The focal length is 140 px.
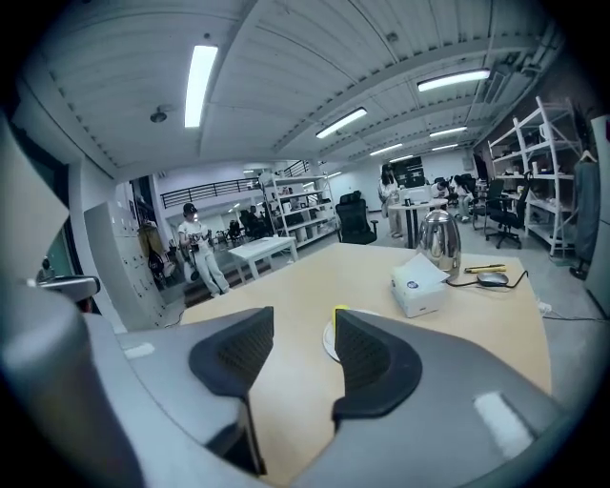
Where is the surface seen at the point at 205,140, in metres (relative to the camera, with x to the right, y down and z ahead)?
(-1.754, -1.718, 1.925)

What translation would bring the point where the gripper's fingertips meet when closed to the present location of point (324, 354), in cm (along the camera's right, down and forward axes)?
(4.8, 19.6, 15.3)

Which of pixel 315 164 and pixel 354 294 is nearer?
pixel 354 294

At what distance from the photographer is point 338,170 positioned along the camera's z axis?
4734 mm

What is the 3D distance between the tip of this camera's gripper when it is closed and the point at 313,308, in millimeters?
355

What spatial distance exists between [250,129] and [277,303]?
3211 mm

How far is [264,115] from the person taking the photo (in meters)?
2.070

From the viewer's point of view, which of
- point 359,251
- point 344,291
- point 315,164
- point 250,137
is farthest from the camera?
point 315,164

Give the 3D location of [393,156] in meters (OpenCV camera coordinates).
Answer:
(3.083, -2.878, 4.201)

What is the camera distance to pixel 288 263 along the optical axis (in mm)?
3062

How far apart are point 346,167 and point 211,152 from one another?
4289mm

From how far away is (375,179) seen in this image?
14.578 feet

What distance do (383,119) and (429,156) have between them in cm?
236.6

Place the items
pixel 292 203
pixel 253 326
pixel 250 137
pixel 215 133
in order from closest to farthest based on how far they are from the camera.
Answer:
pixel 253 326 < pixel 215 133 < pixel 250 137 < pixel 292 203

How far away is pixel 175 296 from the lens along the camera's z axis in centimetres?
222.9

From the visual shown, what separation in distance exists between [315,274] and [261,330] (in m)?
0.562

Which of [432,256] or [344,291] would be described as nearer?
[432,256]

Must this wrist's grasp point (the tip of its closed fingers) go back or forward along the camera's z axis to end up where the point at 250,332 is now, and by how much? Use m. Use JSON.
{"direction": "back", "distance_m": 0.032}

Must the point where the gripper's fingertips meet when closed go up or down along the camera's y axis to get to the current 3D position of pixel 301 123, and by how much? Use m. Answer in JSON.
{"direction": "up", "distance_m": 2.521}

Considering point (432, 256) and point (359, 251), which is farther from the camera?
point (359, 251)

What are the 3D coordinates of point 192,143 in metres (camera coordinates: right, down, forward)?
(-2.173, -1.823, 2.022)

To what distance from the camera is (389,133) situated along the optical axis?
3514 millimetres

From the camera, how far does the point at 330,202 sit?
4.277 m

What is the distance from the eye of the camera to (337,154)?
4.572 m

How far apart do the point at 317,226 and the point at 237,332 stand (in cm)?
404.0

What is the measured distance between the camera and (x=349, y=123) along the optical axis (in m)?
2.884

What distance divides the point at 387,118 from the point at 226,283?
509.5cm
